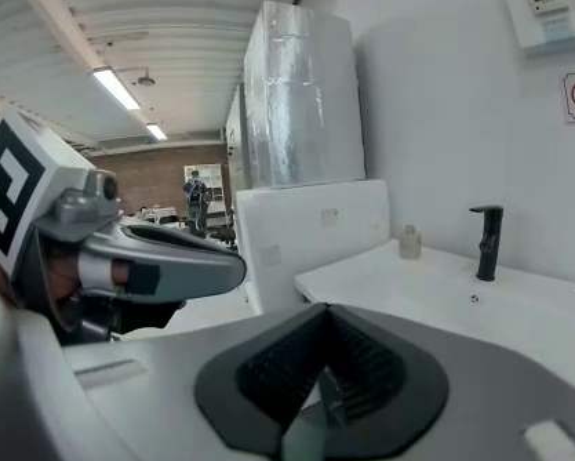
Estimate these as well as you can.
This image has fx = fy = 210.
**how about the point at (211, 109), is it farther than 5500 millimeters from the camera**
Nope

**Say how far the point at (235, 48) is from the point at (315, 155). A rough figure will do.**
The Euclidean distance from the point at (235, 48) to the point at (315, 155) measures 2313 millimeters.

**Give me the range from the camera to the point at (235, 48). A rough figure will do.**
Looking through the camera, the point at (235, 48) is about 1872 millimeters away.

